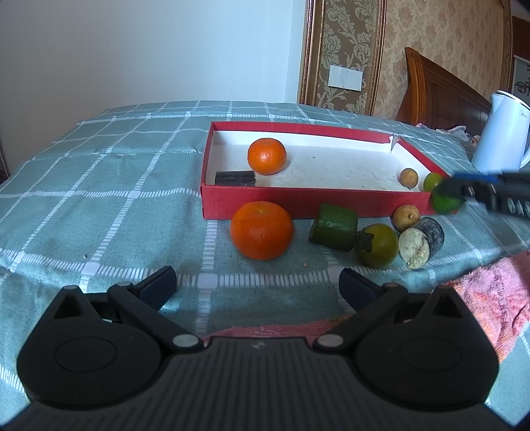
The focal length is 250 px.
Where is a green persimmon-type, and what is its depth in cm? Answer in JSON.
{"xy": [378, 245], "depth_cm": 15.7}
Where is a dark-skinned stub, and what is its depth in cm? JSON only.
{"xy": [421, 242], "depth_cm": 15.9}
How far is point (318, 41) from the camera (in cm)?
71.7
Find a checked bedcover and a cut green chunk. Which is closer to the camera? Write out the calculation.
Checked bedcover: pixel (99, 198), depth ≈ 21.8 cm
Cut green chunk: pixel (334, 226), depth ≈ 17.4 cm
Depths: 17.4 < 21.8
Closer to the camera: cut green chunk
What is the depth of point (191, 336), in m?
0.064
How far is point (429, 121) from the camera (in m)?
1.007
